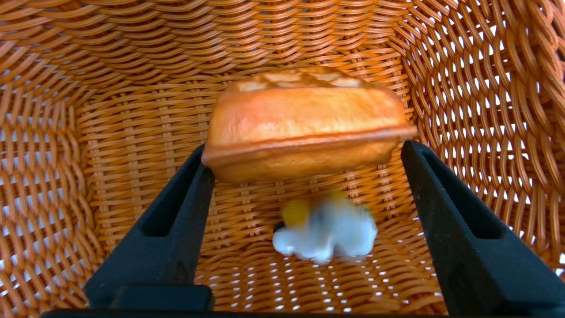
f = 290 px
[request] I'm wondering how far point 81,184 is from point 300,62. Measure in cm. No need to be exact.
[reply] 17 centimeters
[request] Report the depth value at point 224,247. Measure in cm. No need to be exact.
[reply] 20 centimeters
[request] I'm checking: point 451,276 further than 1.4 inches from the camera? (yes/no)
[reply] yes
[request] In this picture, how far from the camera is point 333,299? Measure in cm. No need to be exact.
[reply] 15 centimeters
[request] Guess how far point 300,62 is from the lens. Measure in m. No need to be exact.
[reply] 0.20 meters
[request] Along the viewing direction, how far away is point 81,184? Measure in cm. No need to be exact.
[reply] 18 centimeters
